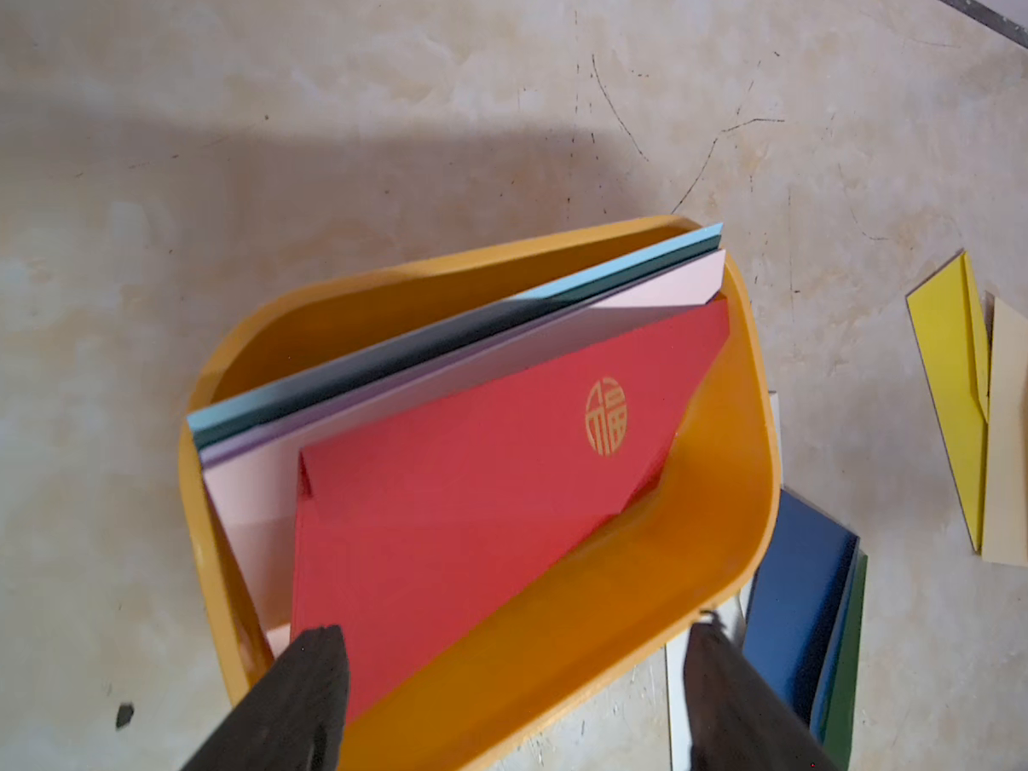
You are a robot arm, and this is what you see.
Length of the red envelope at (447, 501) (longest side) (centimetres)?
18.4
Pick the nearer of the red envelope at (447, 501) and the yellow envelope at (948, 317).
red envelope
